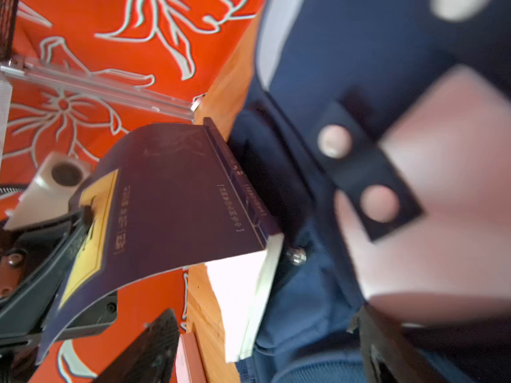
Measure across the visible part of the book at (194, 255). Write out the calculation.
Actual size ≈ 10.8 cm
Endpoints: (88, 233), (274, 272)
Apparent size = √((274 - 88)² + (272 - 233)²) = 190 px
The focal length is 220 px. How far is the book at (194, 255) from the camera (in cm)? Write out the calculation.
Distance from the camera = focal length × actual size / apparent size = 220 × 10.8 / 190 = 12.5 cm
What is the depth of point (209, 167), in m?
0.170
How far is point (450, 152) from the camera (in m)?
0.073
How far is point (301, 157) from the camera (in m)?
0.137
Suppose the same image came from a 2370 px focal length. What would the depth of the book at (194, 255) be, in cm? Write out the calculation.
Distance from the camera = focal length × actual size / apparent size = 2370 × 10.8 / 190 = 134.7 cm
